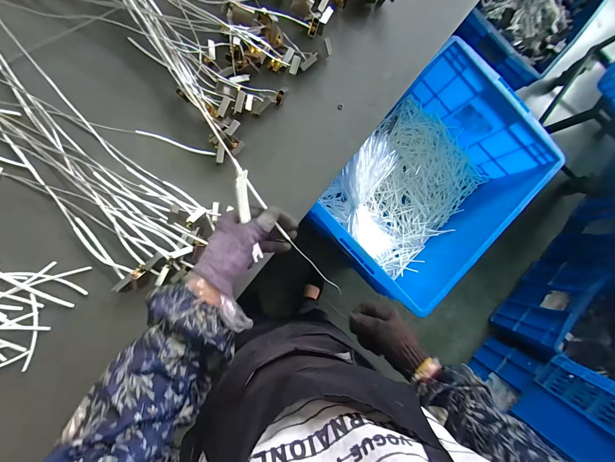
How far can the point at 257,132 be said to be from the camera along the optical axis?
485mm

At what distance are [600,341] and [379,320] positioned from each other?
1105mm

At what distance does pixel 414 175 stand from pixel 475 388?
58.4 cm

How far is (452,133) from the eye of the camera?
79.9 centimetres

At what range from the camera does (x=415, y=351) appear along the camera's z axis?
42.2 centimetres

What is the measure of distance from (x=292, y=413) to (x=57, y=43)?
648 mm

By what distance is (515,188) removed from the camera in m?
0.70

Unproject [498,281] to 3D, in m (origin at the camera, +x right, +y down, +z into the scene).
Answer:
(0.790, 0.210, 1.150)

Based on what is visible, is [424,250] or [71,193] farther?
[424,250]

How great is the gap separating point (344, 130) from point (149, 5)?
36.8 centimetres

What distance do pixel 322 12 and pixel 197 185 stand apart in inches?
14.38

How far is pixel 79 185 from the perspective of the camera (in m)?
0.45

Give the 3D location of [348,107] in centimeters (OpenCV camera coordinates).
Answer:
(7.5, -22.6, 51.0)

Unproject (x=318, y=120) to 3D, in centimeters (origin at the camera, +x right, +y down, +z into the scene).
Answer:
(2.0, -19.9, 50.1)

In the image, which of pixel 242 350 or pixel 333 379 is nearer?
pixel 333 379

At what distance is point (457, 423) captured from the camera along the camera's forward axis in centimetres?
35.8

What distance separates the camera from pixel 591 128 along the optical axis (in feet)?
4.02

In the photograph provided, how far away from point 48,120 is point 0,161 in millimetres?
100

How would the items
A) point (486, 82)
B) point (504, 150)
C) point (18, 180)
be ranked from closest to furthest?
point (18, 180) < point (486, 82) < point (504, 150)

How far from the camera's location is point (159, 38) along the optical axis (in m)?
0.44

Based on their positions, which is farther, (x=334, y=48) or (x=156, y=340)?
(x=334, y=48)

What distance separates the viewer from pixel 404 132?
2.627 ft

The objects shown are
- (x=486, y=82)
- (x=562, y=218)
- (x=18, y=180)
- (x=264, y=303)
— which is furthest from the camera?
(x=562, y=218)
